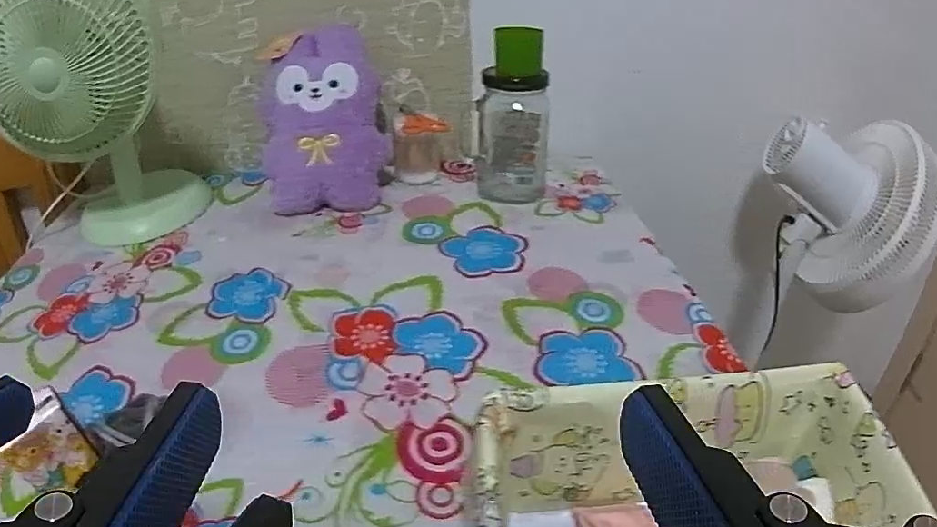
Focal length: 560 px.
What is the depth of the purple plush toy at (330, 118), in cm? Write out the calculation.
Actual size ~ 12.5 cm
Edges: (263, 122), (375, 116)
Size in the image = sqrt((375 - 263)**2 + (122 - 116)**2) = 112 px
Distance from the camera = focal length * actual size / size in the image = 560 * 12.5 / 112 = 62.5 cm
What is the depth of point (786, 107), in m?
0.706
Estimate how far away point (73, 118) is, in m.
0.452
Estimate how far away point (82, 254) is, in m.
0.540
